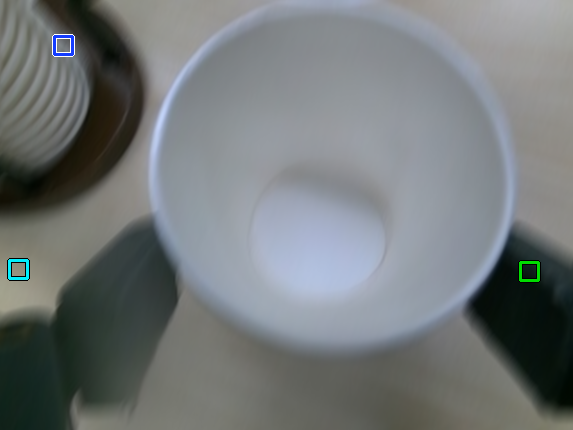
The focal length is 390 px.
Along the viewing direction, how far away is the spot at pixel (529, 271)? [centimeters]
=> 7.4 cm, roughly.
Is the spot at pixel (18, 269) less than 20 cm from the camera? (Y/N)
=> Y
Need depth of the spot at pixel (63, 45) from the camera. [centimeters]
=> 14.7 cm, roughly.
